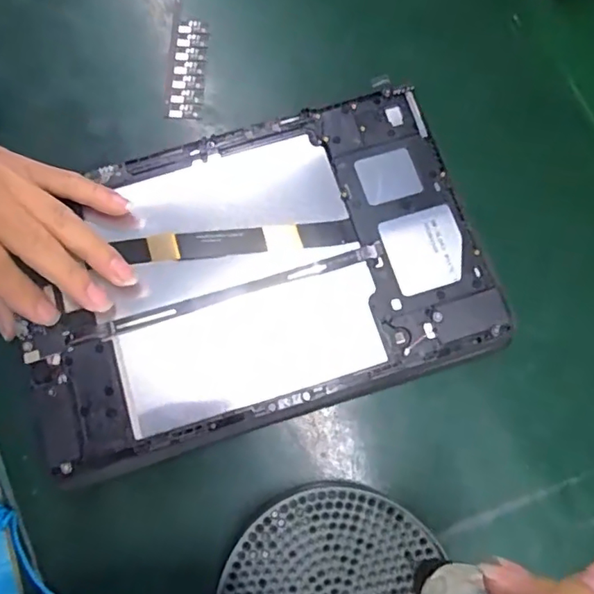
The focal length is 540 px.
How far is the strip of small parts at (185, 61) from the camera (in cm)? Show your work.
Edges: (192, 19), (183, 119)
Actual span ≈ 6.3 cm
Apparent span = √((192 - 183)² + (119 - 19)²) = 100 px
Depth = focal length · actual span / apparent span = 540 · 6.3 / 100 = 34.0 cm
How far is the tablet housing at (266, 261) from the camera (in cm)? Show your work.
Edges: (20, 350), (462, 209)
Actual span ≈ 24.5 cm
Apparent span = √((462 - 20)² + (350 - 209)²) = 464 px
Depth = focal length · actual span / apparent span = 540 · 24.5 / 464 = 28.5 cm
